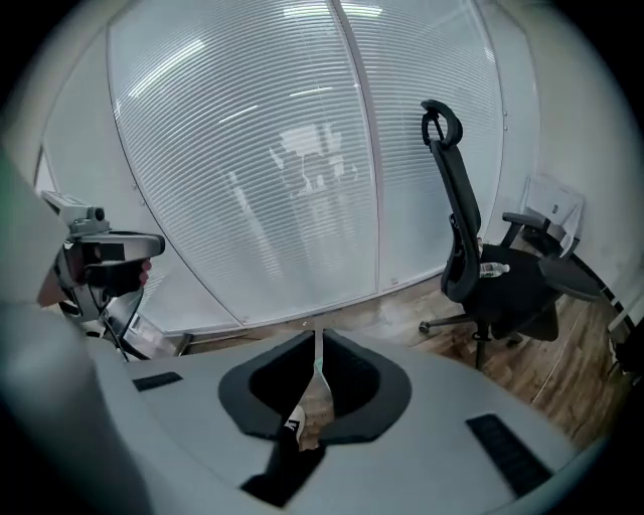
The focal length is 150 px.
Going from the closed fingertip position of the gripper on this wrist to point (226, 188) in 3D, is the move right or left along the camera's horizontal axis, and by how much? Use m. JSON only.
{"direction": "left", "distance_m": 0.394}

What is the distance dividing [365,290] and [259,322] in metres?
0.835

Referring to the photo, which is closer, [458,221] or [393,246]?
[458,221]

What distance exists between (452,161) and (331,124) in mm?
441

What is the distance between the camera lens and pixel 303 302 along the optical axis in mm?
1014

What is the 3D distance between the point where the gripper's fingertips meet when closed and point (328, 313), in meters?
1.014

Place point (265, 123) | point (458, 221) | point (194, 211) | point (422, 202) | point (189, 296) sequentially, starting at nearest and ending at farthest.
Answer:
1. point (458, 221)
2. point (265, 123)
3. point (194, 211)
4. point (422, 202)
5. point (189, 296)

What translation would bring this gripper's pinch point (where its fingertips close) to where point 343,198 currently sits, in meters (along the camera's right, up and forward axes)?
(0.103, 0.309, 0.550)

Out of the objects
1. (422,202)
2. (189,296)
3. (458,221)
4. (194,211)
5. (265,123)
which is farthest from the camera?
(189,296)

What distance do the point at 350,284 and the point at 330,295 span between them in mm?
157

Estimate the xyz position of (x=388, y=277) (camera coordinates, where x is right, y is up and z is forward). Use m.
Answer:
(0.455, -0.148, 0.984)

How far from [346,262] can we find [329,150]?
0.576 metres

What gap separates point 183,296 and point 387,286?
1.450 meters

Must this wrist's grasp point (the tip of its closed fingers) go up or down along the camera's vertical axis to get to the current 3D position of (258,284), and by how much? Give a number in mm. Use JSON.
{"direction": "down", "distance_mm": 119}

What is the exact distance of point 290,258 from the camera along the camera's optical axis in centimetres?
79.3

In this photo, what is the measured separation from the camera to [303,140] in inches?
19.76

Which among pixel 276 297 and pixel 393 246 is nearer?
pixel 393 246

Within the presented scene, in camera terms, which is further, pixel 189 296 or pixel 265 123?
pixel 189 296

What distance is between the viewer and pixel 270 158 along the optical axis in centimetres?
52.1

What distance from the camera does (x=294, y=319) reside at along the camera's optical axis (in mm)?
1066

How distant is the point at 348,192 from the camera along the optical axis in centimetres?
64.4

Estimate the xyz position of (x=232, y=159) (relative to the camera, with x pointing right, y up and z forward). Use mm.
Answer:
(-352, 380, 493)

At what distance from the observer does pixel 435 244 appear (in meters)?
0.889

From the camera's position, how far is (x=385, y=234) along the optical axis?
2.568 ft

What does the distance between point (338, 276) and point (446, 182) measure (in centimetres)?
72.1

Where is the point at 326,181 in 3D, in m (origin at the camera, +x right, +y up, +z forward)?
(0.018, 0.313, 0.606)

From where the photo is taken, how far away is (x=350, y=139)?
0.517m
